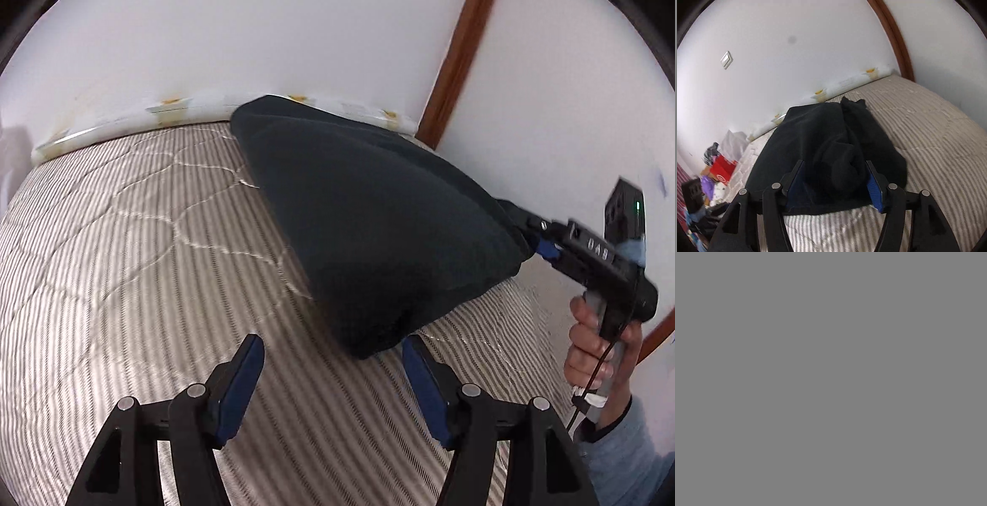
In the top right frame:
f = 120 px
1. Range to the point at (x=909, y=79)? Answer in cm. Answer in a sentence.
It's about 47.9 cm away.
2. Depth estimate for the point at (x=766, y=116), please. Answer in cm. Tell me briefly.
59.8 cm.
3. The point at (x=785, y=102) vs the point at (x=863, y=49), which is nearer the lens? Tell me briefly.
Closer: the point at (x=863, y=49)
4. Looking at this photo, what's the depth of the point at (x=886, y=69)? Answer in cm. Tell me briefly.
About 45.8 cm from the camera.
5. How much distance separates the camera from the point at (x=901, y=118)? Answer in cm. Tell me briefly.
Looks like 24.3 cm.
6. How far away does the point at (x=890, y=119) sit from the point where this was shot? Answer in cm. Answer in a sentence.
Its depth is about 25.9 cm.
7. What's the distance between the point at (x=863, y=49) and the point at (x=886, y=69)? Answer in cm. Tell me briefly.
Looks like 14.0 cm.
